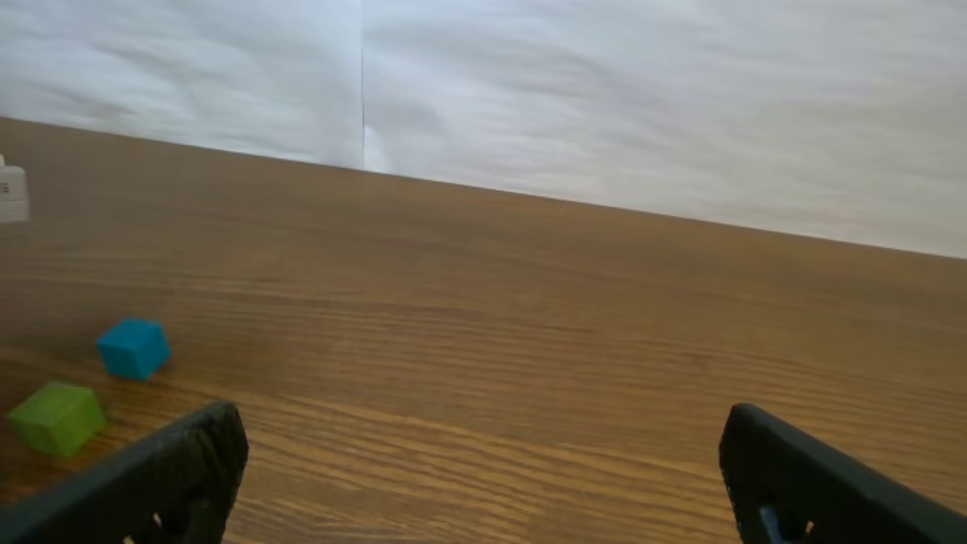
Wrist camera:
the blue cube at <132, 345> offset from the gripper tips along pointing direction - 176 mm
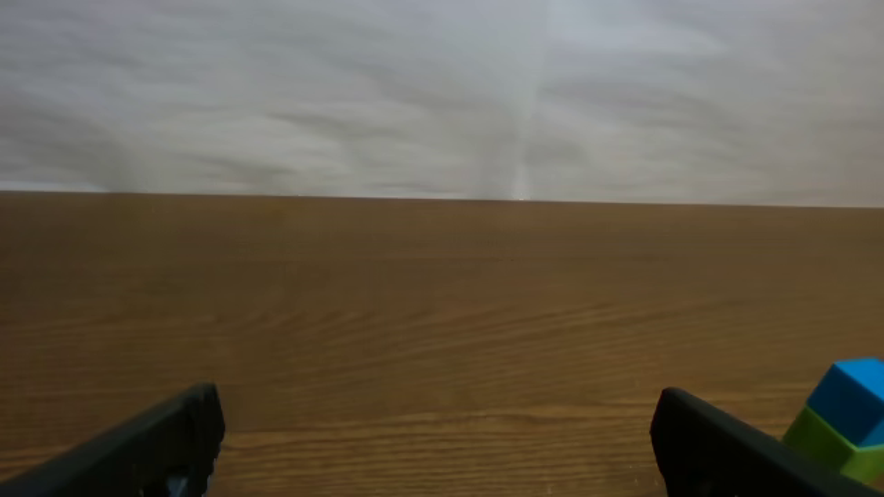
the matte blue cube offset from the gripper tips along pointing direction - 99 mm
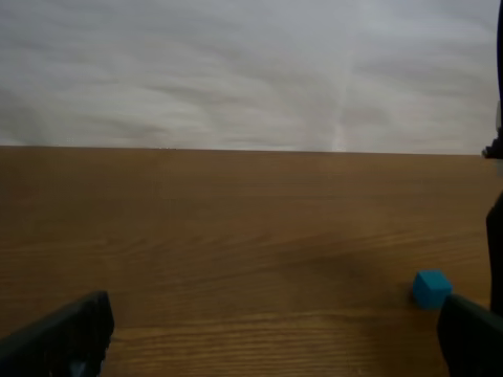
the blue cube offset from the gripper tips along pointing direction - 192 mm
